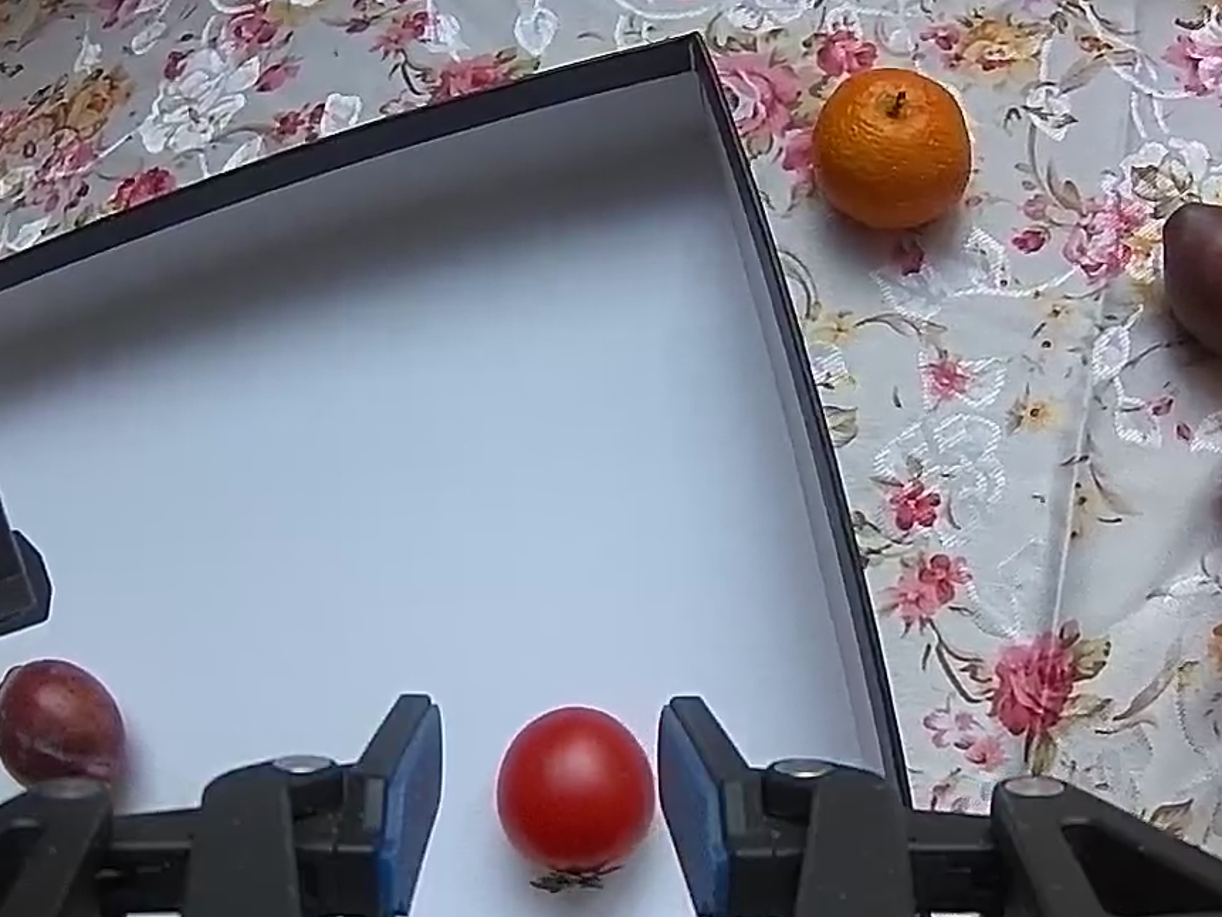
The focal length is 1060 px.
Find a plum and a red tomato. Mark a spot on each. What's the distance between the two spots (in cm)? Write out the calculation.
Plum: pixel (53, 711), depth ≈ 24.2 cm
Red tomato: pixel (574, 775), depth ≈ 21.1 cm
Gap in the image plane ≈ 13.0 cm
Depth gap = 24.2 − 21.1 = 3.1 cm
Distance = √(gap in the image plane² + depth gap²) = √(13.0² + 3.1²) = 13.4 cm
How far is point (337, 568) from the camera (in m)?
0.263
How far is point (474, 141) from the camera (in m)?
0.258
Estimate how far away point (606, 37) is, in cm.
29.5
